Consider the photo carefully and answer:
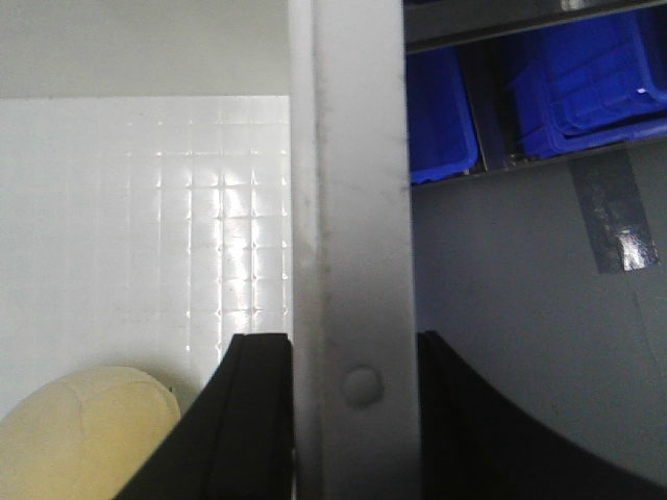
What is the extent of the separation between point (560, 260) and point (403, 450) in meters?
1.160

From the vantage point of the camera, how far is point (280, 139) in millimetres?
320

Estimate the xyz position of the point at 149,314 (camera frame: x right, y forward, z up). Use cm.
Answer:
(-11.0, 30.9, -4.7)

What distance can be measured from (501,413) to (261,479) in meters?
0.038

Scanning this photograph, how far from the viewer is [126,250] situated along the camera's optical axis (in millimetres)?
314

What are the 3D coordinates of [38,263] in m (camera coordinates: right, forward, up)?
(-0.178, 0.313, -0.016)

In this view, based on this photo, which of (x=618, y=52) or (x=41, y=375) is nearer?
(x=41, y=375)

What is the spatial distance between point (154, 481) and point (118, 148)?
0.288 metres

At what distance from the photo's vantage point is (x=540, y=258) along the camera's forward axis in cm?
113.5

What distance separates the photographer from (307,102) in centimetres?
8.0

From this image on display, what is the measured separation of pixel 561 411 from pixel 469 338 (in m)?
0.234

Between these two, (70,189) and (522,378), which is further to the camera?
(522,378)

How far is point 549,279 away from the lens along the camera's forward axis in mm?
1128

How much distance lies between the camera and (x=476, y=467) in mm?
72

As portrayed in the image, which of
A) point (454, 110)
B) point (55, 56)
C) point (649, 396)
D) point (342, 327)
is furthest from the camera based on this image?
point (649, 396)

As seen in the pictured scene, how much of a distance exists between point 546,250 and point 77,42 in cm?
106.5

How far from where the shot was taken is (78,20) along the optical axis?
240mm

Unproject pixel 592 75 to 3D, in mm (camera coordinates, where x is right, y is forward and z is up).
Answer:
(355, 722, 222)

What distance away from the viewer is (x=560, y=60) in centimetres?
78.0

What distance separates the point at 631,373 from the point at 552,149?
0.570 meters

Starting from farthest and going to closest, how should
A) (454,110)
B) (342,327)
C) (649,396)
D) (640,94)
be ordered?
(649,396) > (454,110) > (640,94) > (342,327)

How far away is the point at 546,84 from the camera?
0.821 m
